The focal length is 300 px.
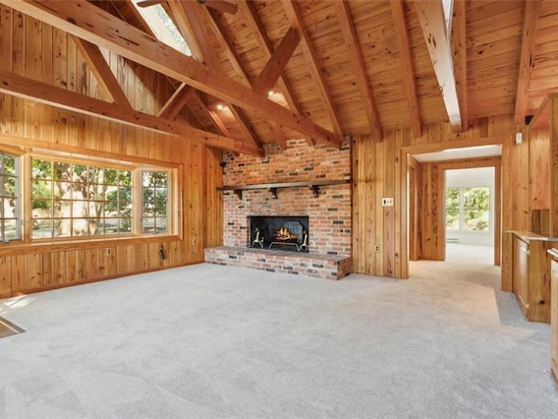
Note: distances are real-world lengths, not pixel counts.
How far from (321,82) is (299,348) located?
360 centimetres

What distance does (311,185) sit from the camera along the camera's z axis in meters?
5.52

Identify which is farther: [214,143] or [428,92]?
[214,143]

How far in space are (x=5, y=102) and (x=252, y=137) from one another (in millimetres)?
3808

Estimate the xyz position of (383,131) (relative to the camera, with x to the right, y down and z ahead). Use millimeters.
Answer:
(1761, -1323, 5189)

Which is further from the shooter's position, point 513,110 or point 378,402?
point 513,110

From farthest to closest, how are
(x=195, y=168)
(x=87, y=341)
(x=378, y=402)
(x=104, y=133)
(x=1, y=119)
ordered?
(x=195, y=168) > (x=104, y=133) > (x=1, y=119) > (x=87, y=341) > (x=378, y=402)

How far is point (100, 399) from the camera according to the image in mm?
1711

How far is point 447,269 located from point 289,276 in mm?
3148

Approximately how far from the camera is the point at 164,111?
473 cm

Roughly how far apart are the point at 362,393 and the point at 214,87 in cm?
278

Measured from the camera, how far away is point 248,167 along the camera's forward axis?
658 cm

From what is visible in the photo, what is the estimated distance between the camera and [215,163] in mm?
6736

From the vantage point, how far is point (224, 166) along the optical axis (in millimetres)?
6915

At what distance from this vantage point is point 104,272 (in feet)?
15.6

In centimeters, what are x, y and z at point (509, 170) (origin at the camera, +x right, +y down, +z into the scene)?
(319, -54, 433)

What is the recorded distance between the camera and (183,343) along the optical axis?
245cm

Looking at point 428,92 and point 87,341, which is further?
point 428,92

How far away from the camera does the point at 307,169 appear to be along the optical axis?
586cm

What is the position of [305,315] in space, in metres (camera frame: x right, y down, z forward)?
(0.27, 1.10, 3.16)

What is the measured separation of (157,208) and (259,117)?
262cm

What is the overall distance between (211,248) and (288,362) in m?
4.54

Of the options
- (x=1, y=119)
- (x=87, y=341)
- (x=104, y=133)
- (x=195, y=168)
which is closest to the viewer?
(x=87, y=341)
